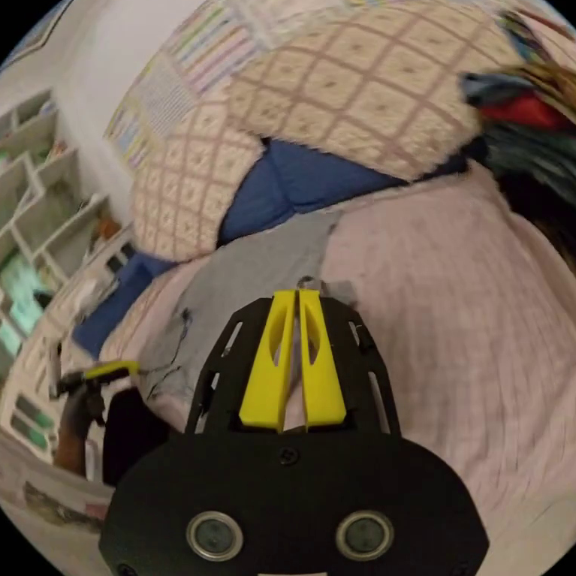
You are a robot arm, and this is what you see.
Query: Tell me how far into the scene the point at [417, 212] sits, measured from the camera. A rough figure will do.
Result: about 41 cm
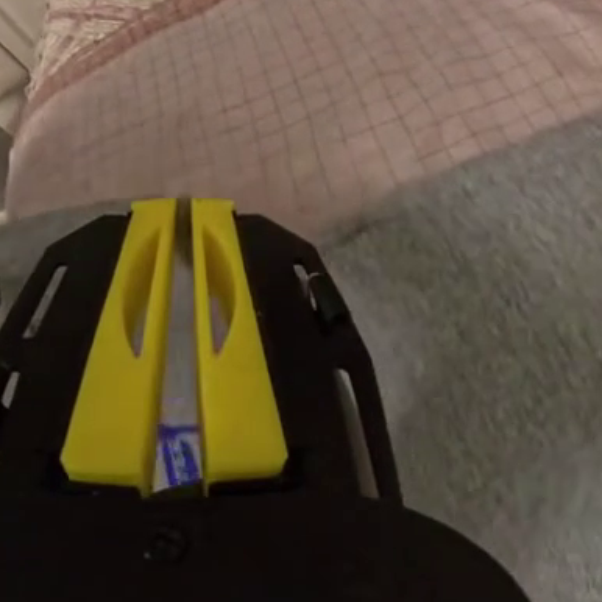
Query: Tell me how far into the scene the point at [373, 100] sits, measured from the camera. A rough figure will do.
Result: about 28 cm
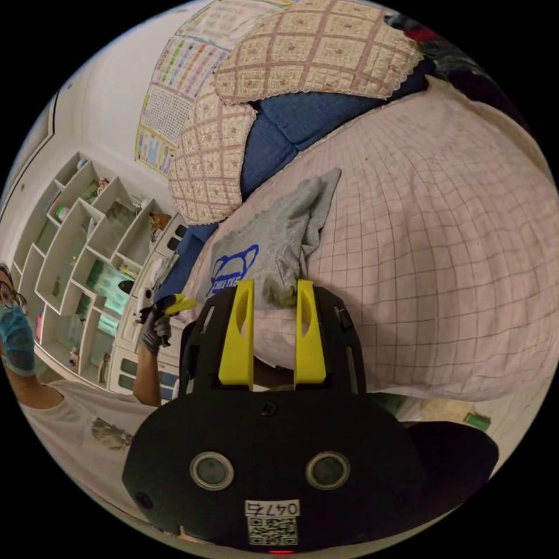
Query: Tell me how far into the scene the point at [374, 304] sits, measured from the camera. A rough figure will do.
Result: about 14 cm
